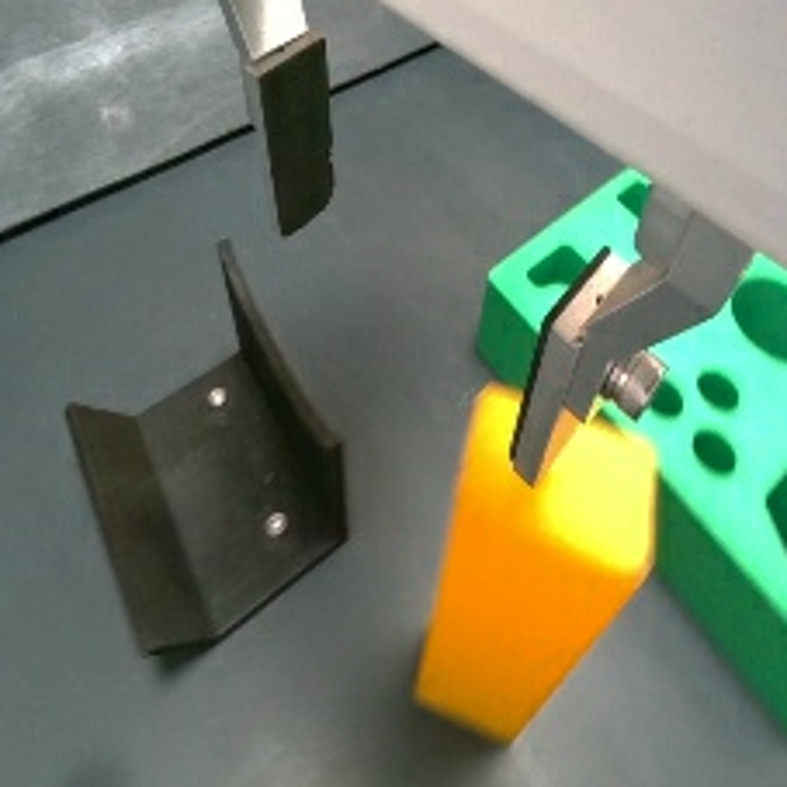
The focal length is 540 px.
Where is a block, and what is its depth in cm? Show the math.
Location: (532, 577)
Endpoints: (447, 552), (633, 591)
Span in pixels = sqrt((633 - 447)^2 + (591 - 552)^2) = 190 px
True span ≈ 5.1 cm
Distance from the camera = focal length * true span / span in pixels = 540 * 5.1 / 190 = 14.5 cm
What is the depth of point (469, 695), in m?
0.23
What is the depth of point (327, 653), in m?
0.27
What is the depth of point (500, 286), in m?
0.32
